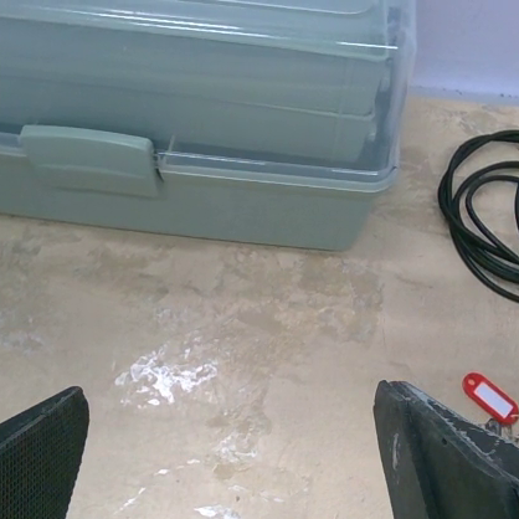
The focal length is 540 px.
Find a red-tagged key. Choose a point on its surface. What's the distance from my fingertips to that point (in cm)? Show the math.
Where the fingertips would meet: pixel (238, 390), depth ≈ 14.8 cm
Red-tagged key: pixel (484, 391), depth ≈ 42.0 cm
Forward = object depth - fingertip depth = 42.0 - 14.8 = 27.2 cm
Right of the fingertips ≈ 17.9 cm
Down from the fingertips ≈ 4.6 cm
Straight-line distance = √(forward² + right² + down²) = √(27.2² + 17.9² + 4.6²) = 32.9 cm
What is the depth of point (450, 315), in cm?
45.2
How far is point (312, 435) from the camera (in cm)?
40.2
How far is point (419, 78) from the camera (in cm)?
59.8
